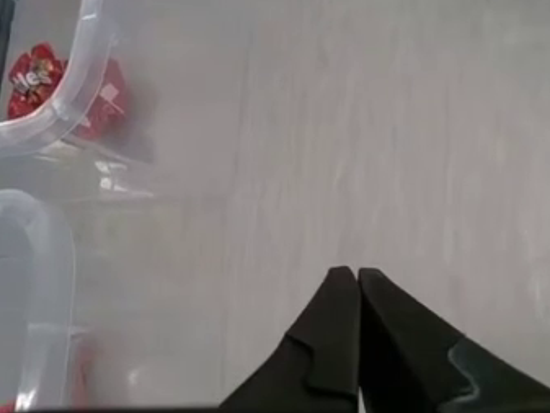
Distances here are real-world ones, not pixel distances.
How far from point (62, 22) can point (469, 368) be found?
479 mm

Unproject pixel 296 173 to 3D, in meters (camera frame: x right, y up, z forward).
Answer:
(0.013, 0.020, 0.323)

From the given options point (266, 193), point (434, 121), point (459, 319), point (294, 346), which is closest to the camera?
point (294, 346)

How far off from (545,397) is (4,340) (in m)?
0.404

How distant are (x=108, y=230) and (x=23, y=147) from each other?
0.584 ft

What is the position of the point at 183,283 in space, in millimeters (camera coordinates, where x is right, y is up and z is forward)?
(-57, -48, 336)

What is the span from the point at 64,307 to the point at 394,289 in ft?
0.410

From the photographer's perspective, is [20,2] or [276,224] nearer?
[276,224]

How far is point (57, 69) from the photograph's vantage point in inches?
15.97

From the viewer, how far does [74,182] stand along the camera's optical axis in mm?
401

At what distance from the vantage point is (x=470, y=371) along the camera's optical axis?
0.065 m

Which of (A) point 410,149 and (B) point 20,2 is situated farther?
(B) point 20,2

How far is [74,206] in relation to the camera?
0.394 m

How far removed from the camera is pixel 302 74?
13.45 inches

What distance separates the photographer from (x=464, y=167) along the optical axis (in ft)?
0.917

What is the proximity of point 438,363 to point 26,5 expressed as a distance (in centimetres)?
52.7

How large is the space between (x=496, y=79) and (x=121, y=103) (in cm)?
26.5

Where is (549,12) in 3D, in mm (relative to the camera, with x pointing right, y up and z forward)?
(152, 107, 283)

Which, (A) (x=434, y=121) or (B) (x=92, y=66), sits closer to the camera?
(B) (x=92, y=66)

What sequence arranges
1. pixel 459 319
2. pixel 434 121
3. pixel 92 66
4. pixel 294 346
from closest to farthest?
1. pixel 294 346
2. pixel 92 66
3. pixel 459 319
4. pixel 434 121

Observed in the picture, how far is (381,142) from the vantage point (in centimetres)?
30.4

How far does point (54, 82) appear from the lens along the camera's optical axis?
1.318 feet

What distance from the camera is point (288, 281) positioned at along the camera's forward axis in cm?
30.6
